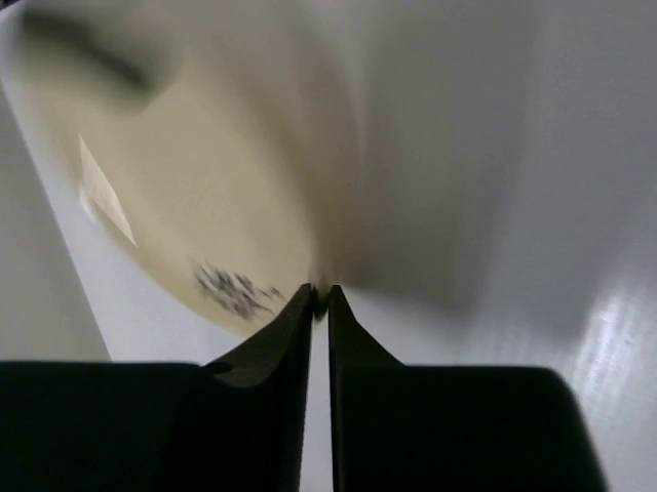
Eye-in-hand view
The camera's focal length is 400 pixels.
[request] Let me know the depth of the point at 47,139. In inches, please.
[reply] approx. 10.5 inches
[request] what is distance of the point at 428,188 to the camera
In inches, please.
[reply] approx. 4.7 inches
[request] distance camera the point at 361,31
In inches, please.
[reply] approx. 4.5 inches
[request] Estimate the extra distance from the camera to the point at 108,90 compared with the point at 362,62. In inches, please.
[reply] approx. 3.2 inches
